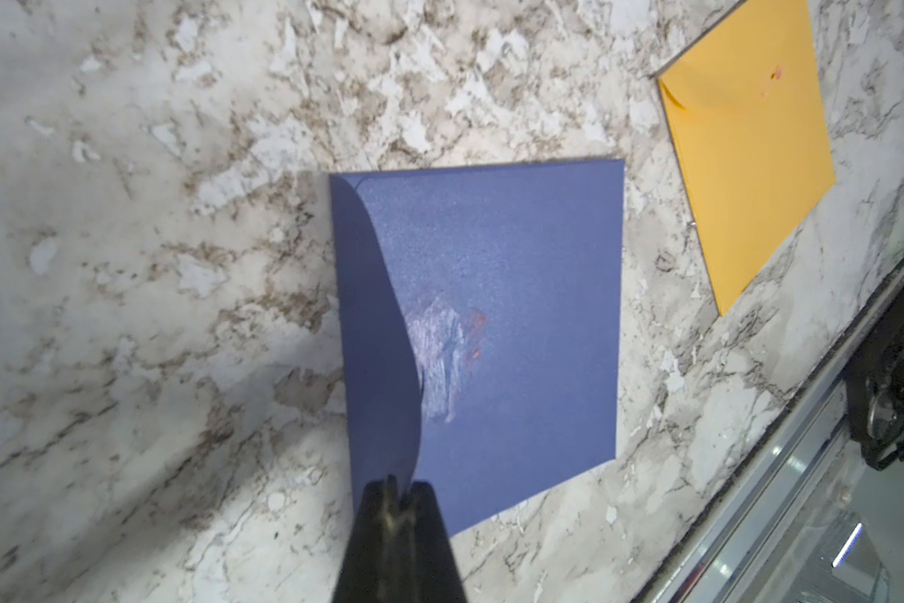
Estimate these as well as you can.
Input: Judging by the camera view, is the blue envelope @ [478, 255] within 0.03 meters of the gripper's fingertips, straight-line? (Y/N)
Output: N
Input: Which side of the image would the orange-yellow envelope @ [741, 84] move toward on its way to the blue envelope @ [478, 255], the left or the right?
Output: left
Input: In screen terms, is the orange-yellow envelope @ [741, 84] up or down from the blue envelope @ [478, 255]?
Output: up
